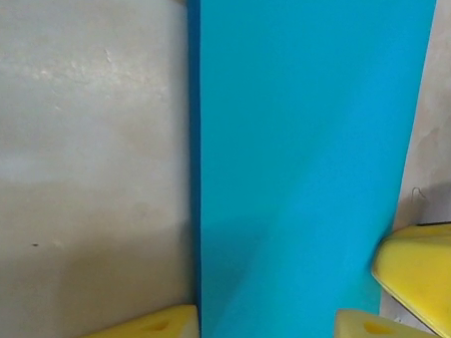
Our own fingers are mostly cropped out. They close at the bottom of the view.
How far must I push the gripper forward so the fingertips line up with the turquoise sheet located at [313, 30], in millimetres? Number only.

33

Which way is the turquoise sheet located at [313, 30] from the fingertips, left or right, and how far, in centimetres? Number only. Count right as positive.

1.1

